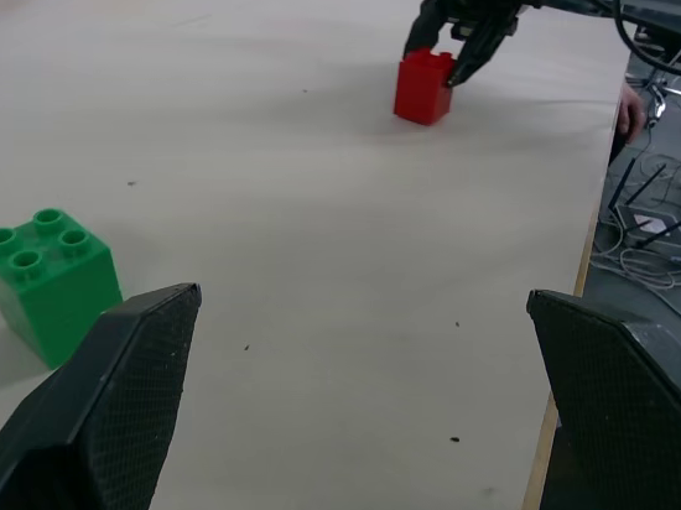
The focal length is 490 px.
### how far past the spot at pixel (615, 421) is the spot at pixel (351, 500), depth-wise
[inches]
2.4 in

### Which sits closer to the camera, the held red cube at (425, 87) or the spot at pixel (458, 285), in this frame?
the spot at pixel (458, 285)

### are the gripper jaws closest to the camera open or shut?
they're open, with a wide gap between them.

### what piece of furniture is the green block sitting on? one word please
table

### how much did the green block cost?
can't tell from a photo

